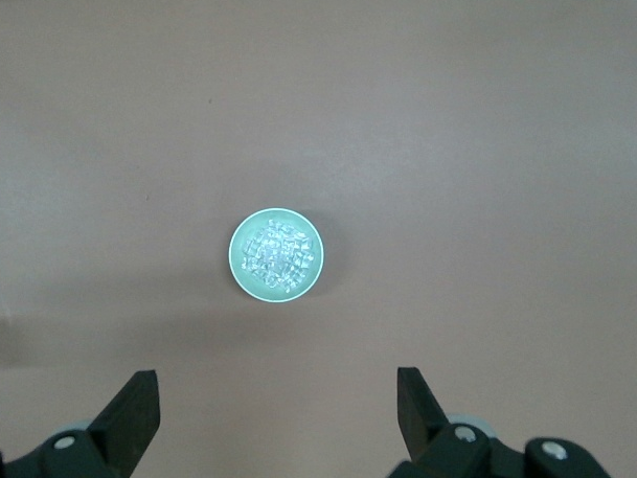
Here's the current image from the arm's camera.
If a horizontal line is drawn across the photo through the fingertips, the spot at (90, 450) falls below it.
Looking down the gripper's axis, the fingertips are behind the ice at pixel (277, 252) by 43.9 centimetres.
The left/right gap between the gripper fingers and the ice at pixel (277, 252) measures 2.5 centimetres to the left.
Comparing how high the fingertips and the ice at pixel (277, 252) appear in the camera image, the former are lower.
